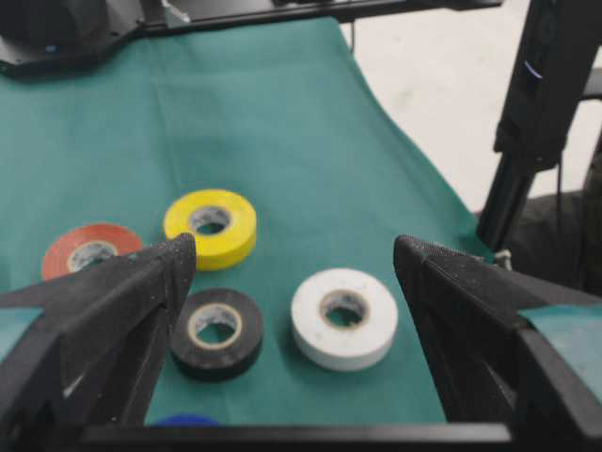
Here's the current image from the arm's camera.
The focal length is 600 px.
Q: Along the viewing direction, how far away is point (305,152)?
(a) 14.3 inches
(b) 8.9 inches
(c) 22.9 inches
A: c
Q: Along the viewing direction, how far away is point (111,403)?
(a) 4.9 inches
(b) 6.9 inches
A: a
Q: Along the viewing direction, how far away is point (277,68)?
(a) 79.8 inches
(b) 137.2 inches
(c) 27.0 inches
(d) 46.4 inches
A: c
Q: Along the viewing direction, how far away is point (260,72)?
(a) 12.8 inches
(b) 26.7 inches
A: b
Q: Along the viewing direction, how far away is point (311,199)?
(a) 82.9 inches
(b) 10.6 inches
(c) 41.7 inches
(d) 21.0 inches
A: d
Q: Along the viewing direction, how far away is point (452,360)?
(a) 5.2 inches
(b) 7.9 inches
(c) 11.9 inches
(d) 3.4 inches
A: a
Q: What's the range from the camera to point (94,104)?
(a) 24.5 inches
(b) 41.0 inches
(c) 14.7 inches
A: a
